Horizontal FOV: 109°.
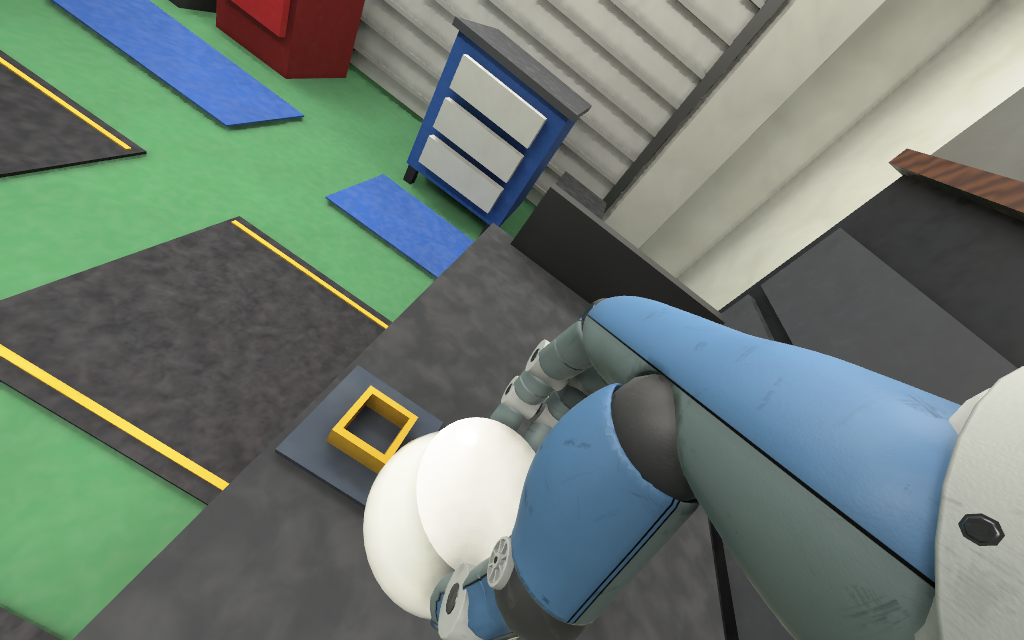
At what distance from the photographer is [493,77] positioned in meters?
2.00

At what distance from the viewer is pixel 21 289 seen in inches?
42.08

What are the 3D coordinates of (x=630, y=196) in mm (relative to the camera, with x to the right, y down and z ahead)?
(940, -980, 2918)

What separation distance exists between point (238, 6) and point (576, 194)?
2525 millimetres

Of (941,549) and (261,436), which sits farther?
(261,436)

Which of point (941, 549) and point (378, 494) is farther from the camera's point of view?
point (378, 494)

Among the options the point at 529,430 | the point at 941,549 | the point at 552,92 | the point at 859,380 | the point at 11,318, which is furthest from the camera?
the point at 552,92

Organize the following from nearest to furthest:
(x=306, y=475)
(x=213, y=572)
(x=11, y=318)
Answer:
(x=213, y=572)
(x=306, y=475)
(x=11, y=318)

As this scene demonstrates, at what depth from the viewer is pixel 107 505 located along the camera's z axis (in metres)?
0.90

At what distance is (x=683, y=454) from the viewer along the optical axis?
0.311 ft

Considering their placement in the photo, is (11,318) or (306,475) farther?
(11,318)

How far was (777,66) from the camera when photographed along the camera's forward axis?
2.27 metres

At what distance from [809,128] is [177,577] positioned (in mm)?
3827

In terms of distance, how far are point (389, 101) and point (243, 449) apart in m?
3.17

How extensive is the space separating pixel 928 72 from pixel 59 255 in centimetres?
440.9

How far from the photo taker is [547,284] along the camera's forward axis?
0.93 meters

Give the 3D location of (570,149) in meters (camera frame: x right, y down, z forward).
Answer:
(0.487, -1.420, 3.063)

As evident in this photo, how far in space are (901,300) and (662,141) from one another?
2542mm

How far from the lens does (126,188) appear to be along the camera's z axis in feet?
4.71

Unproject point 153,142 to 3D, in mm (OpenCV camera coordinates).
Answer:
(-1597, -791, 1638)

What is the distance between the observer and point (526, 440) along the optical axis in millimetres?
286

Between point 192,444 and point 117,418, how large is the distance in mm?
185

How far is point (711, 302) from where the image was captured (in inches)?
110.08
